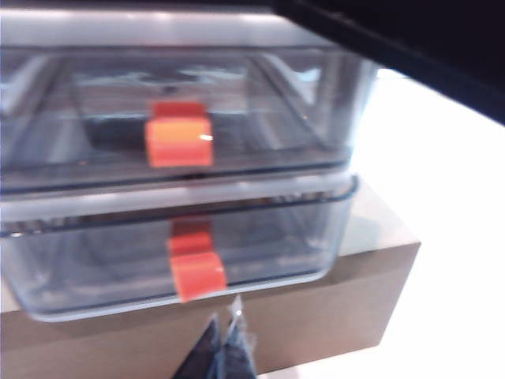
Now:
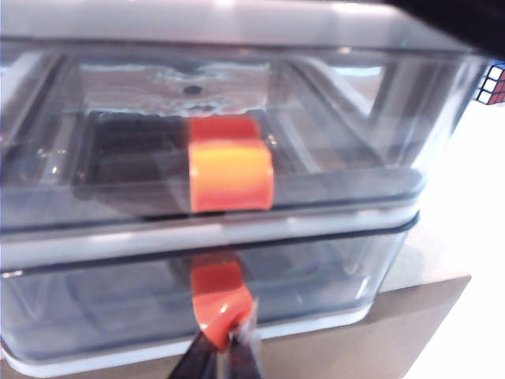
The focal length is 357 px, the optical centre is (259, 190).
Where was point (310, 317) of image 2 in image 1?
[276, 273]
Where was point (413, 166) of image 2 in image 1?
[344, 141]
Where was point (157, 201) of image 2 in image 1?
[140, 171]
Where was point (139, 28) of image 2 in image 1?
[118, 40]
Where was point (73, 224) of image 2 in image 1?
[76, 190]
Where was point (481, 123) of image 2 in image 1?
[462, 119]
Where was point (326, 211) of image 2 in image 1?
[276, 178]
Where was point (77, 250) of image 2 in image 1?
[80, 211]
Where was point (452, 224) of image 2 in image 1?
[429, 211]
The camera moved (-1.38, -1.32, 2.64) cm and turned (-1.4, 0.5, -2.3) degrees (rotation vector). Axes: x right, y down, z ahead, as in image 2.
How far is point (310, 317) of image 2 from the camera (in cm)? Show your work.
Same point in image 1: (276, 273)
Lens distortion: small
Corrected for the turn = (276, 273) rotated by (1.4, -0.5, 2.3) degrees = (270, 264)
Parallax in y = 264 - 317 = -53 px
Pixels from centre = 264 - 190 = 74 px
Depth = (focal length * move down - pixels from centre * move ahead) / parallax = (357 * (-1.32) - 74 * 2.64) / (-53) = (-471.24 - 195.36) / (-53) = -666.6 / (-53) = 12.6 cm
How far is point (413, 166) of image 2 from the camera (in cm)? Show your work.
Same point in image 1: (344, 141)
Lens distortion: small
Corrected for the turn = (344, 141) rotated by (1.4, -0.5, 2.3) degrees = (343, 136)
Parallax in x = 343 - 413 = -70 px
Pixels from centre = 343 - 259 = 84 px
Depth = (focal length * move right - pixels from centre * move ahead) / parallax = (357 * (-1.38) - 84 * 2.64) / (-70) = (-492.66 - 221.76) / (-70) = -714.42 / (-70) = 10.2 cm
